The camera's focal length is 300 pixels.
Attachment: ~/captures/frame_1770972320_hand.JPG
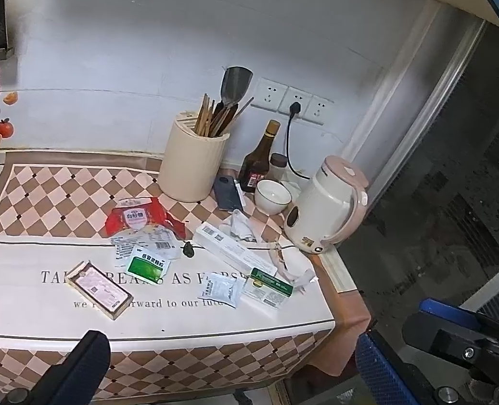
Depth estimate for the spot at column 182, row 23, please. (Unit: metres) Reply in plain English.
Estimated at 0.609 meters.
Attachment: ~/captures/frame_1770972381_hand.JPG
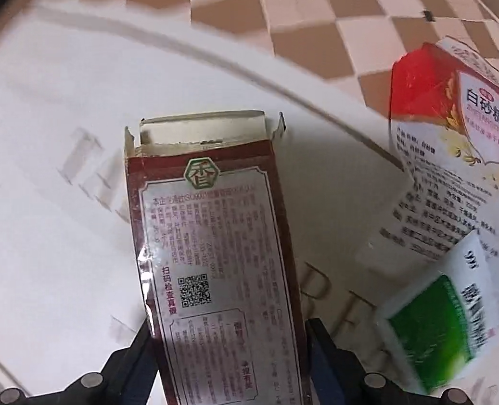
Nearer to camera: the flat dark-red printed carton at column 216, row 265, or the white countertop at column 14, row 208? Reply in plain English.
The flat dark-red printed carton is closest.
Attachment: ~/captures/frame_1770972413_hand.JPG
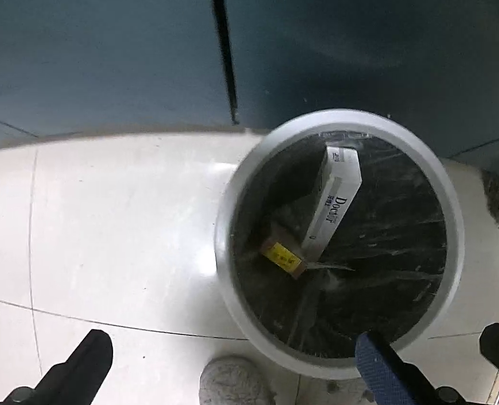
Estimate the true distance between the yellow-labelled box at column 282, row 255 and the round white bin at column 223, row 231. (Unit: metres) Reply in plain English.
approx 0.123 meters
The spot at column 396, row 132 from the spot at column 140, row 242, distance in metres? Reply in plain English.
approx 0.452 meters
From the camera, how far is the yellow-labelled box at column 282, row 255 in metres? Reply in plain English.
The yellow-labelled box at column 282, row 255 sits about 0.368 meters away.
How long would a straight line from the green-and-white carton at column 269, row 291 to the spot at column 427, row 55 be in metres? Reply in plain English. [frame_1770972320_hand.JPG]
Around 0.786 meters.
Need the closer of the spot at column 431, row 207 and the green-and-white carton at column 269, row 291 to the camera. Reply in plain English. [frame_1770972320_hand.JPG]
The green-and-white carton at column 269, row 291, by the look of it.
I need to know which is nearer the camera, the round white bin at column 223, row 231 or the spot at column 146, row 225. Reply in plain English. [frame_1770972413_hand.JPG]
I'd say the round white bin at column 223, row 231.
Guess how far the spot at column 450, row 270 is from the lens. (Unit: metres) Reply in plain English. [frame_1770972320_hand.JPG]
It's roughly 0.684 meters from the lens.
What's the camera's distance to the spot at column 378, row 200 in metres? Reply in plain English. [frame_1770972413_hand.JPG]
It's roughly 0.350 meters from the lens.
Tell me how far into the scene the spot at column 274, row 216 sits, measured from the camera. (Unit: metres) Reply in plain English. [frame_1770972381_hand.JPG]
0.105 meters from the camera.
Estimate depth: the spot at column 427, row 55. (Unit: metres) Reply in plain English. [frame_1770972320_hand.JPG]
Depth: 0.651 meters.
